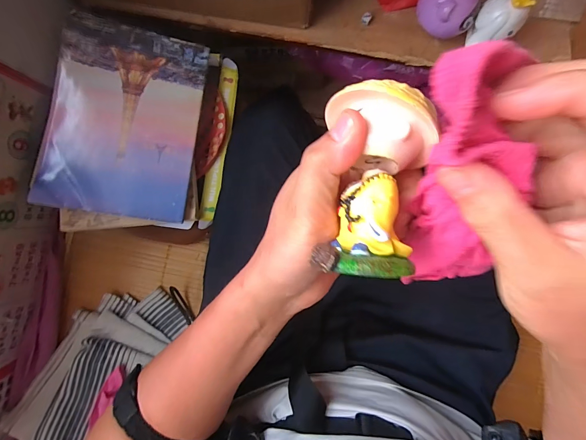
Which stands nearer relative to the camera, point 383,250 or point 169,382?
point 383,250

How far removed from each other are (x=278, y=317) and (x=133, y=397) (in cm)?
14.3

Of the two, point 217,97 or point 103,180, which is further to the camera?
point 217,97

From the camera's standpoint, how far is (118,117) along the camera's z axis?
1.355 ft

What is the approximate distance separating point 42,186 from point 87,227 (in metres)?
0.072

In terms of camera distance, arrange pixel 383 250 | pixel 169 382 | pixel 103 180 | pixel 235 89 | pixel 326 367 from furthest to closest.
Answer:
pixel 235 89 → pixel 103 180 → pixel 326 367 → pixel 169 382 → pixel 383 250

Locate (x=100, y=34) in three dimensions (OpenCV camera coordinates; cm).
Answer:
(-25.4, -24.5, 40.1)

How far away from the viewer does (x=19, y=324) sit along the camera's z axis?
1.630 ft

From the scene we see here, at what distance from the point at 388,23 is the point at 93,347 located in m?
0.658

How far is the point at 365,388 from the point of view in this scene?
333 millimetres

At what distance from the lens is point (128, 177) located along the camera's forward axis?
1.364 ft

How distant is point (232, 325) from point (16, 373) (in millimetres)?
526

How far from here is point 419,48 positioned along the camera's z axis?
1.389 feet

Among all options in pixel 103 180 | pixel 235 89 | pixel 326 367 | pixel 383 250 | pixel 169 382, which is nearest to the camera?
pixel 383 250

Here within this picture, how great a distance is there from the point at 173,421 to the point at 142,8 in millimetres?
536

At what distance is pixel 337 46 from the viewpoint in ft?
1.455

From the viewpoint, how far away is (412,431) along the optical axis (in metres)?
0.306

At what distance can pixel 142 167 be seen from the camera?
42.0cm

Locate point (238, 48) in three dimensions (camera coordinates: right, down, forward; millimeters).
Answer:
(-112, -351, 630)

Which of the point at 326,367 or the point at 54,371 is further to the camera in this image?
the point at 54,371

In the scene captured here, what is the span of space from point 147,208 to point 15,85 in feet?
0.802

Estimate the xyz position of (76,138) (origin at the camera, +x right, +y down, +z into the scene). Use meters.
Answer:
(-0.280, -0.107, 0.398)

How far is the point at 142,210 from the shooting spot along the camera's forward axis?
423 millimetres
